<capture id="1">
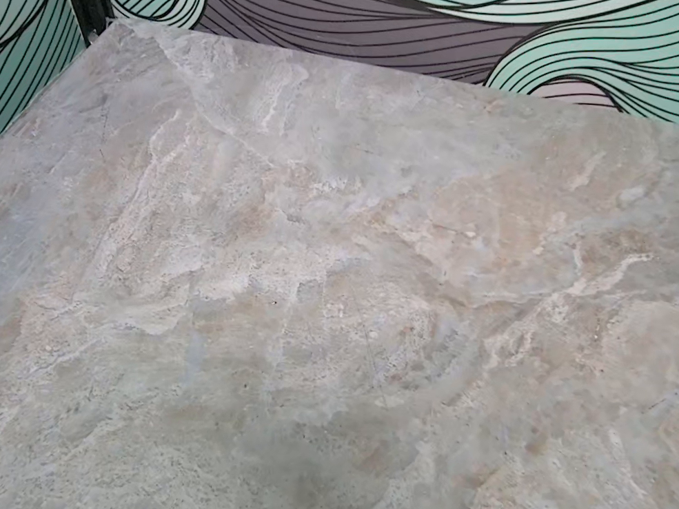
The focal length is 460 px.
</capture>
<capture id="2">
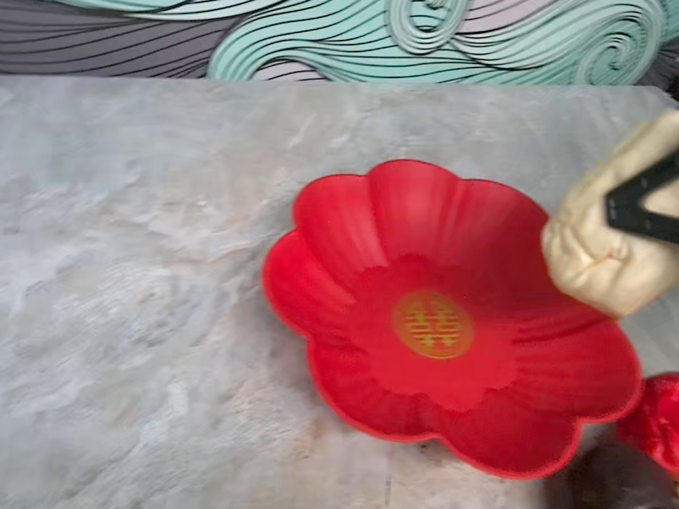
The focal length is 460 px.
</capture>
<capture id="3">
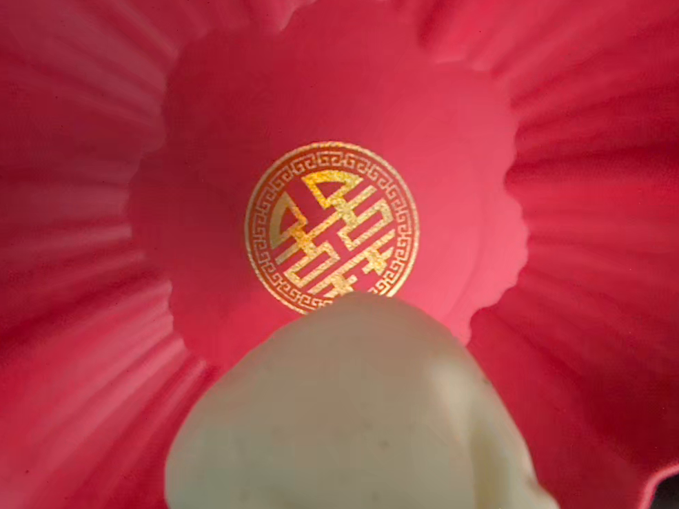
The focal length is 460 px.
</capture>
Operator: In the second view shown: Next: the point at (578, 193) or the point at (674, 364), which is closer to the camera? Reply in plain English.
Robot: It looks like the point at (578, 193) is nearer.
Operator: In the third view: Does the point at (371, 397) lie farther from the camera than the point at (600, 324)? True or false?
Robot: False
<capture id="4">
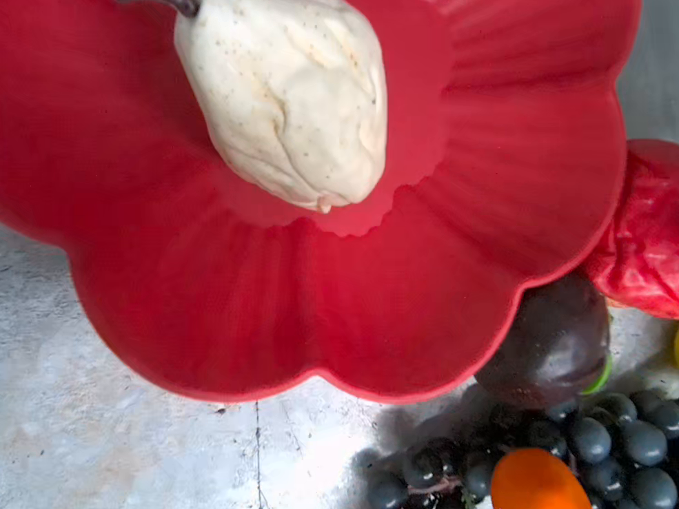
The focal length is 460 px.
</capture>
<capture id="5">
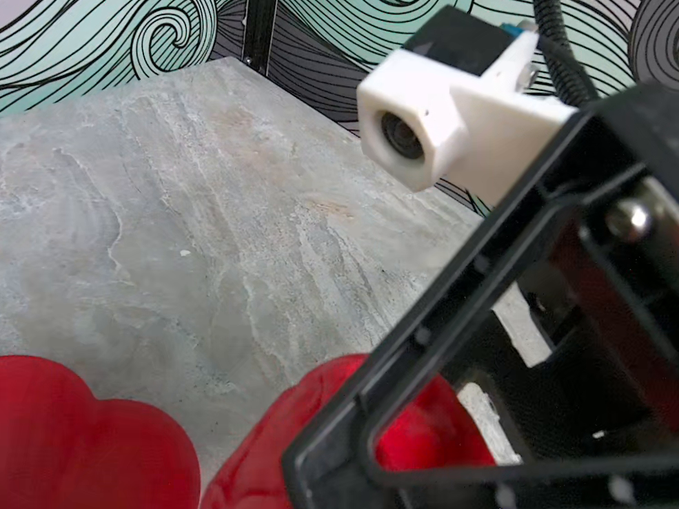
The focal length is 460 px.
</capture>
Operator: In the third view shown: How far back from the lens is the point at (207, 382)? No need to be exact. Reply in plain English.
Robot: Looks like 18 cm.
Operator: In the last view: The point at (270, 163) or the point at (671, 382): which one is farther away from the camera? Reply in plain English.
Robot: The point at (270, 163) is the more distant one.
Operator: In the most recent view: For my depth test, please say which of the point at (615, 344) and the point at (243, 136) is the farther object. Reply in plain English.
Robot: It would be the point at (243, 136).
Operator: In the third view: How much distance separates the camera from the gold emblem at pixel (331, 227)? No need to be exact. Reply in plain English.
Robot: Somewhere near 16 cm.
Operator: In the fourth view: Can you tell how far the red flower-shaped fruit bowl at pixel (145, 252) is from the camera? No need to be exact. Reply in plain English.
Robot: That's 16 cm.
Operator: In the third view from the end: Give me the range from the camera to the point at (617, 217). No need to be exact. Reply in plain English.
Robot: The camera is 14 cm from the point at (617, 217).
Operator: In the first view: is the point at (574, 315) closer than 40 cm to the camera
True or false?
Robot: True
